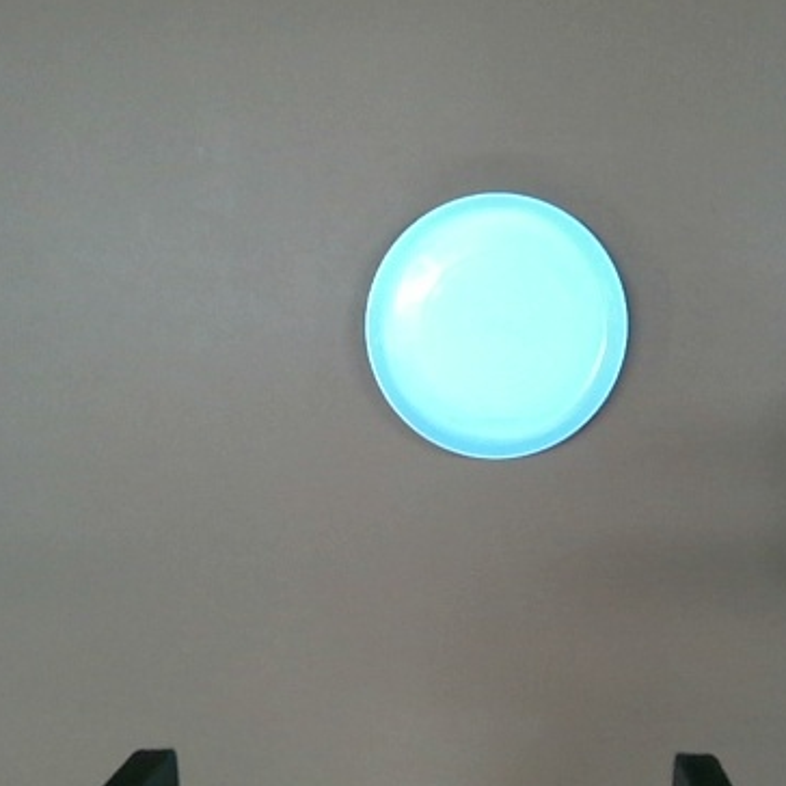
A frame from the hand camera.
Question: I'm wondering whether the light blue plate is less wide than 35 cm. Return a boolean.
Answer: true

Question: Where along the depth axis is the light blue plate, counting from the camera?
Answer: 59.6 cm

